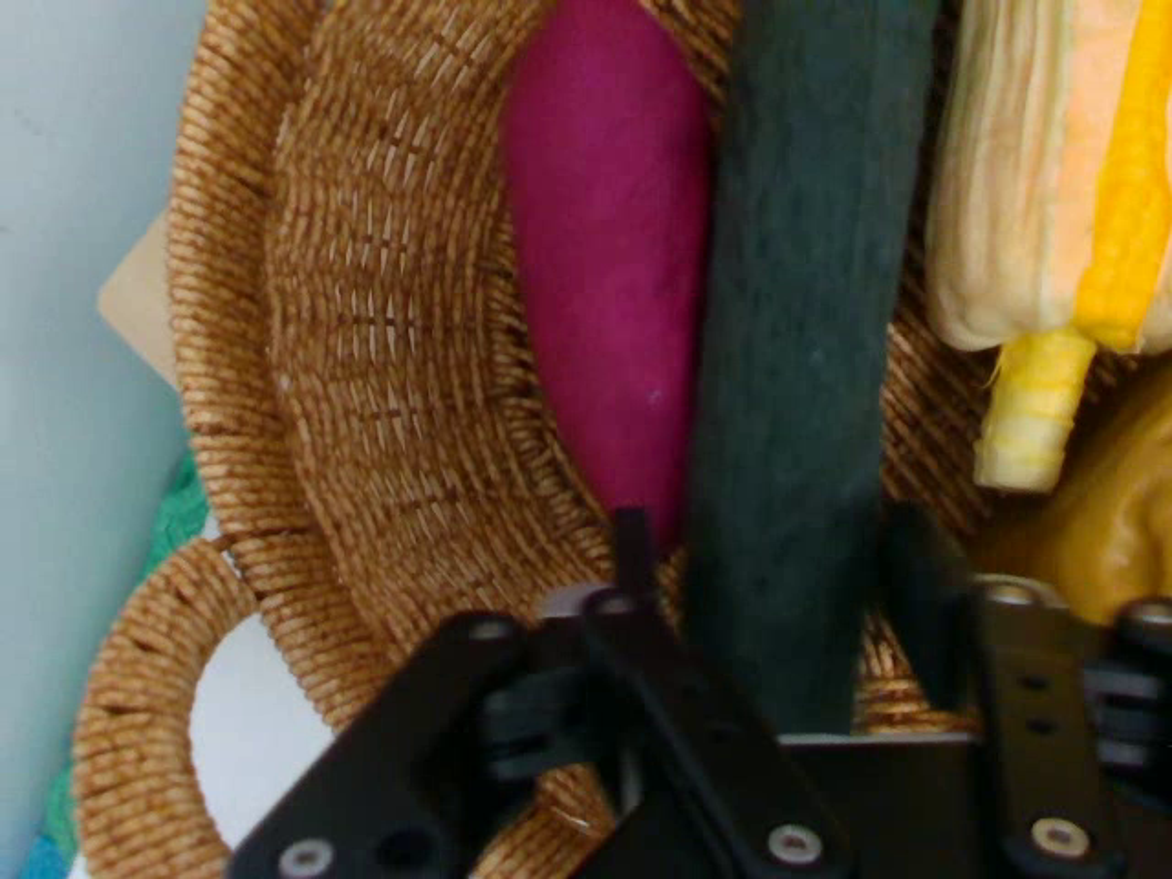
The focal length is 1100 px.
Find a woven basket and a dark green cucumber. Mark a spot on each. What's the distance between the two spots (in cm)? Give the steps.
Woven basket: pixel (392, 484), depth ≈ 25.2 cm
Dark green cucumber: pixel (832, 74), depth ≈ 18.9 cm
Difference across the image ≈ 11.2 cm
Depth difference = 25.2 - 18.9 = 6.3 cm
Distance = √(difference across the image² + depth difference²) = √(11.2² + 6.3²) = 12.9 cm
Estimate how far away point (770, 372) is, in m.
0.191
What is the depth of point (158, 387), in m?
0.516
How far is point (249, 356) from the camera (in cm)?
22.4
